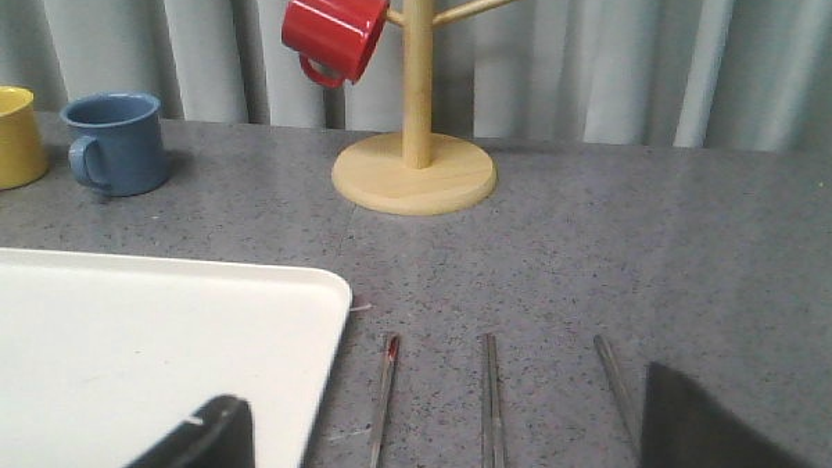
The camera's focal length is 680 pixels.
If the hand keeps moving straight where it points, how far until the fingertips are level with the utensil handle at (393, 340), in metres? 0.283 meters
How far is the tray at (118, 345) from my fingertips, in metres? 0.362 meters
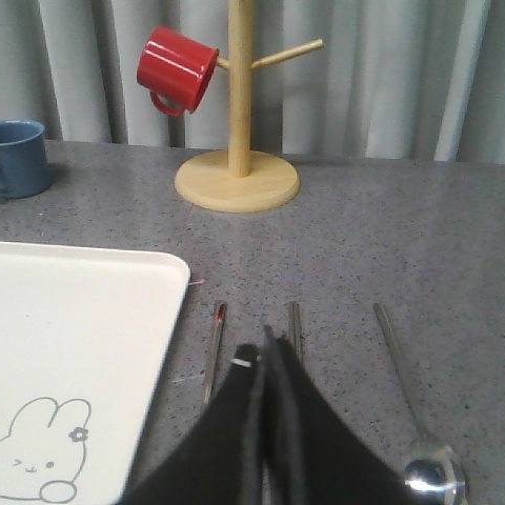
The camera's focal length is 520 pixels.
If the hand keeps moving straight where it points, how far until the fingertips are level with the spoon at (436, 479), in metres? 0.142 meters
How far is the tray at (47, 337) from my fingertips, in metres? 0.323 meters
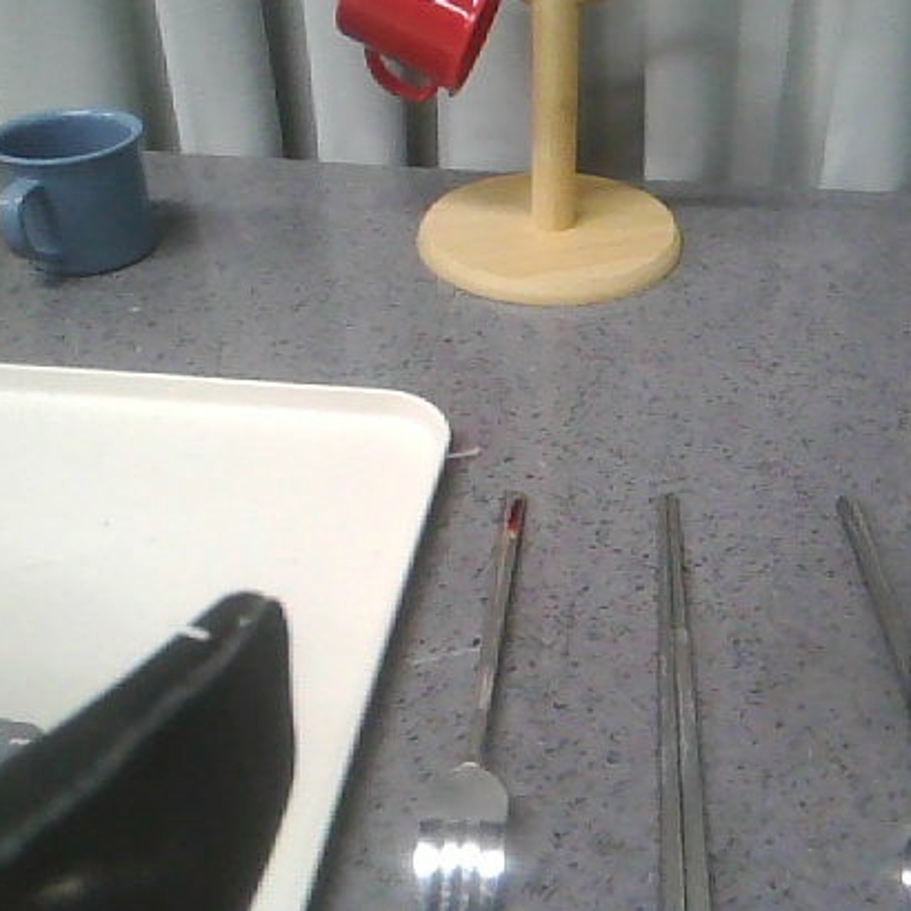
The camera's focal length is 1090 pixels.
If the hand keeps moving straight where it points, how far until the fingertips are level with the utensil handle at (514, 509), in metres? 0.282 meters
How far is the tray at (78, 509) from my fingertips, in metres? 0.363 meters
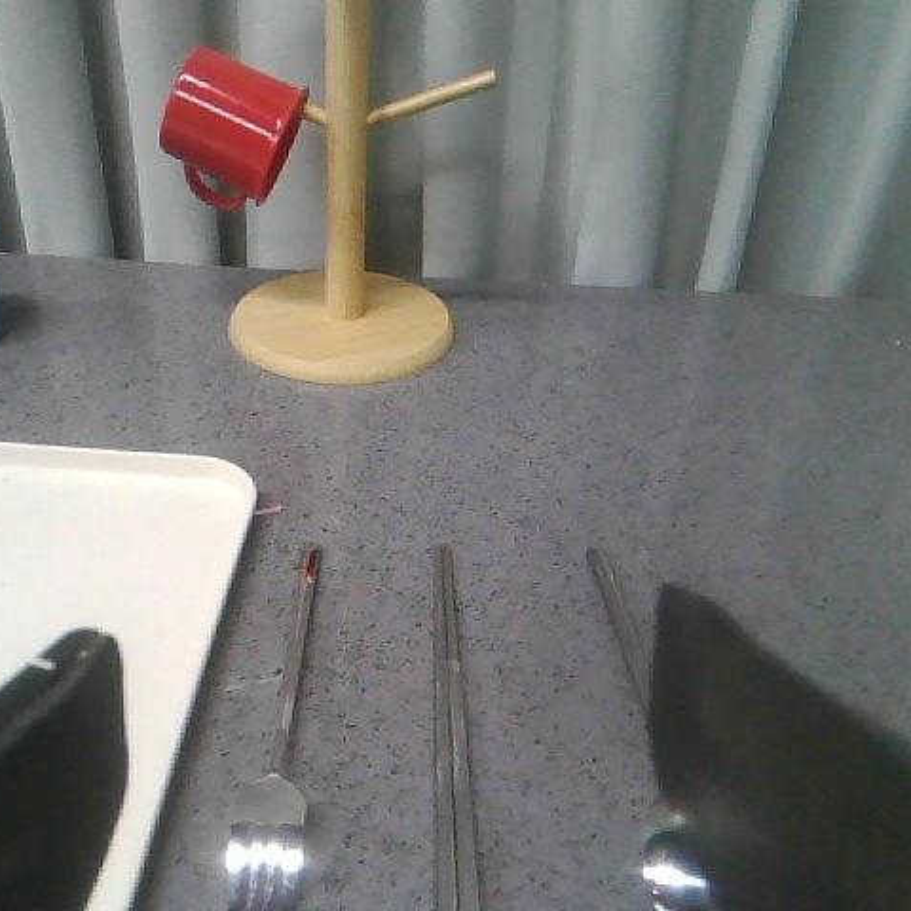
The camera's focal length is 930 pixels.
If the hand keeps moving straight where it points, how far until the fingertips are level with the utensil handle at (312, 560), in metres? 0.281 meters
How far is the fork at (264, 855) from my fingertips, in metres? 0.220 meters
